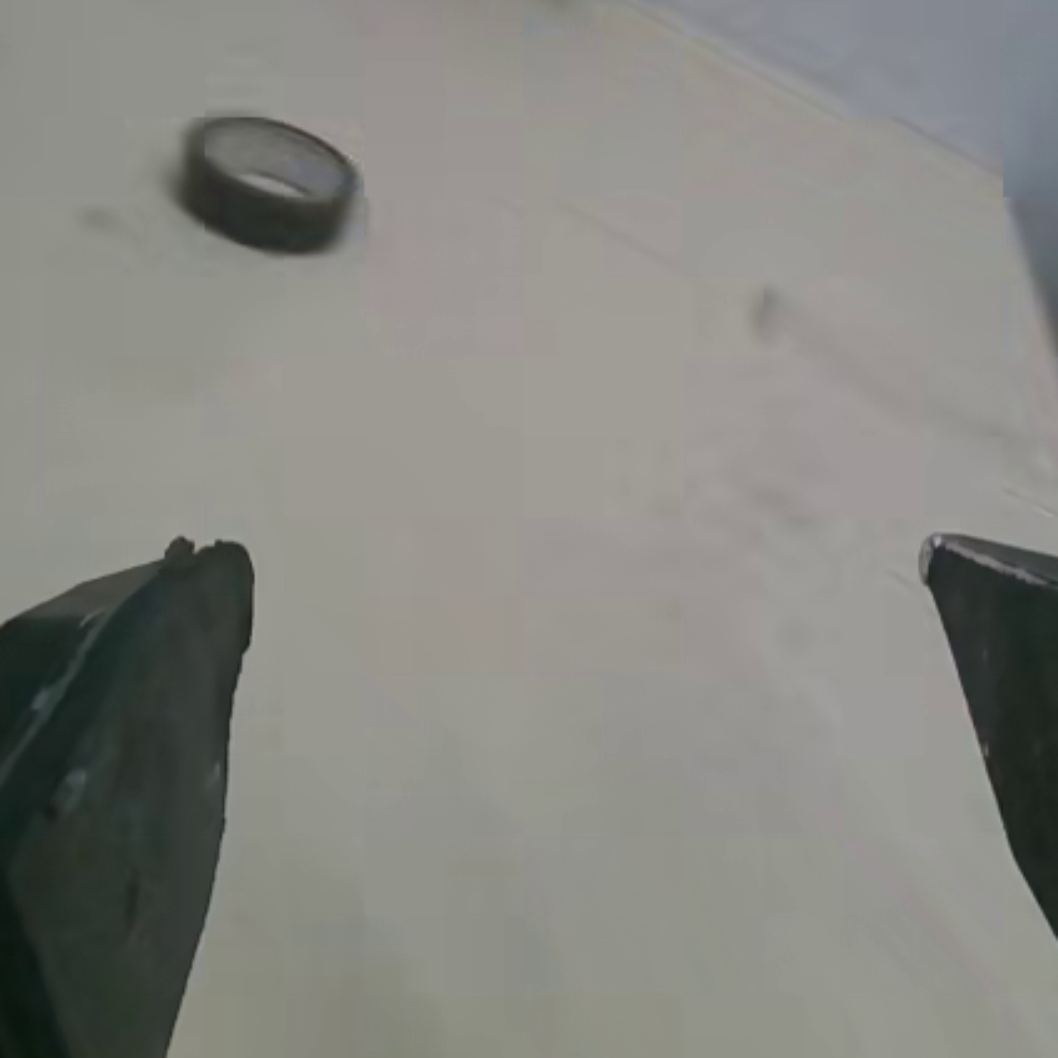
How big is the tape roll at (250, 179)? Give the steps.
True size ≈ 5.1 cm
Edge pixels: (183, 160), (354, 209)
Apparent size = √((354 - 183)² + (209 - 160)²) = 178 px
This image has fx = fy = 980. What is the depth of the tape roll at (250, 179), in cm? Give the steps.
Depth = focal length × true size / apparent size = 980 × 5.1 / 178 = 28.1 cm
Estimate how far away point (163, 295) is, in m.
0.252
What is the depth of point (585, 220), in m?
0.378
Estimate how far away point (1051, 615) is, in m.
0.078
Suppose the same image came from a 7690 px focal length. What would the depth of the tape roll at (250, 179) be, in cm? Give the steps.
Depth = focal length × true size / apparent size = 7690 × 5.1 / 178 = 220.3 cm
